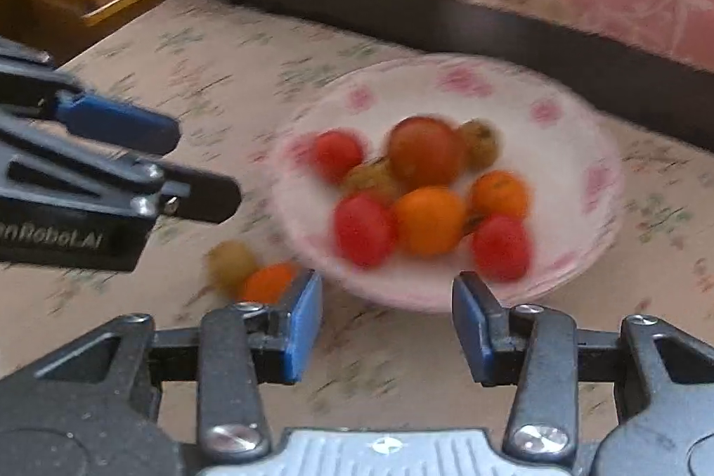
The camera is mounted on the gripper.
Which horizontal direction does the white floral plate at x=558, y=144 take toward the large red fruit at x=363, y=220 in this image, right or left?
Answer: Left
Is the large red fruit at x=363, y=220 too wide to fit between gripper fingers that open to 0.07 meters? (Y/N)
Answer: N
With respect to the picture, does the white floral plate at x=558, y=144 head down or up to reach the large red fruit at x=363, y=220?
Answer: Down
